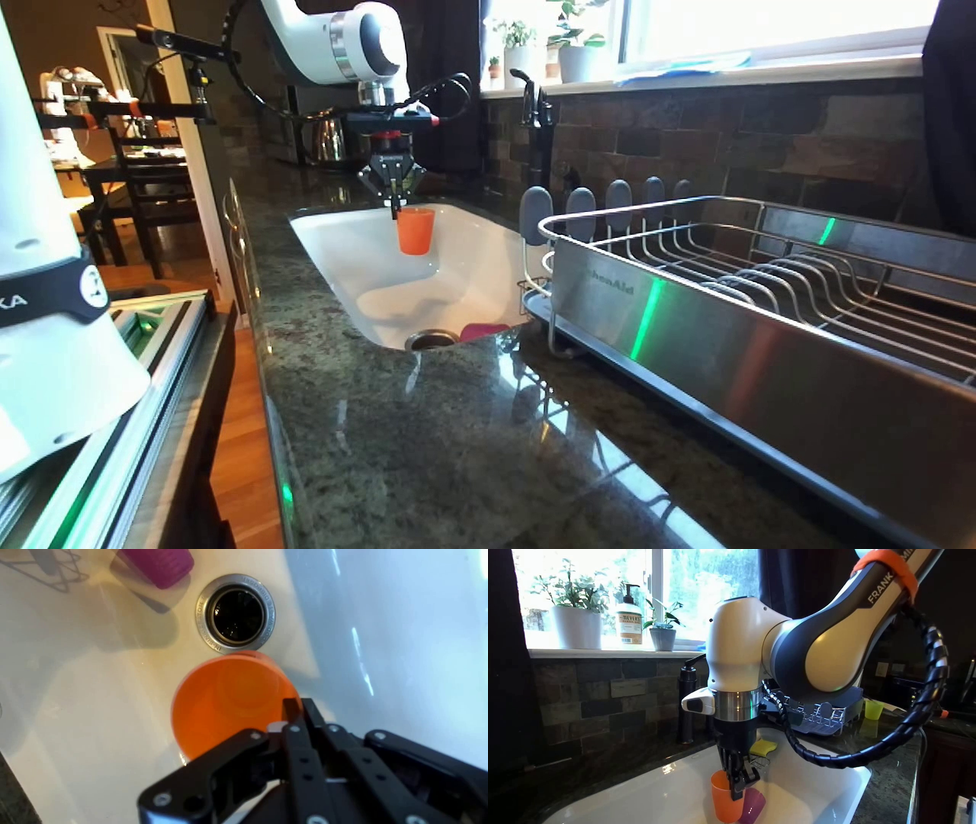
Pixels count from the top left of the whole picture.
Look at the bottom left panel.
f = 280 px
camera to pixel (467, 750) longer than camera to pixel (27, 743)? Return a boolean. true
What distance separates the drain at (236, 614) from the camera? 411 mm from the camera.
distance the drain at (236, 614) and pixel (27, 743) About 288 mm apart.
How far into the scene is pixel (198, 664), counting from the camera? Looks like 419 mm.
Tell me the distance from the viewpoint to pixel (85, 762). 292 mm from the camera.
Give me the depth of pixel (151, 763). 400 mm or so.
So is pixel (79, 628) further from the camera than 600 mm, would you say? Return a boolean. false
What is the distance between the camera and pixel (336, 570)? 374 mm.
